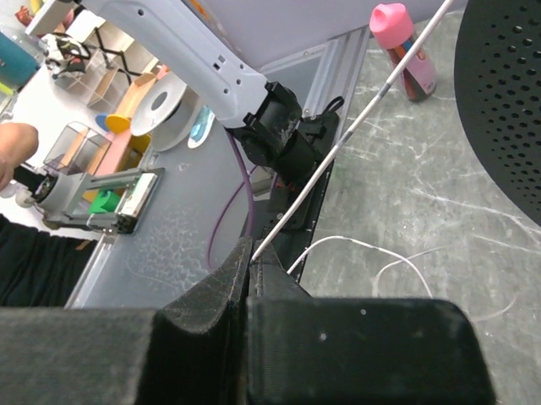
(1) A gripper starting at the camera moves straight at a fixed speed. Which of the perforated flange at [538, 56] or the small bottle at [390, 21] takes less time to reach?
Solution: the perforated flange
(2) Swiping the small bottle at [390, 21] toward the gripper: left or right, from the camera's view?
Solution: left
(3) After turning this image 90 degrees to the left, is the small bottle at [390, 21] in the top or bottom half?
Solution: top
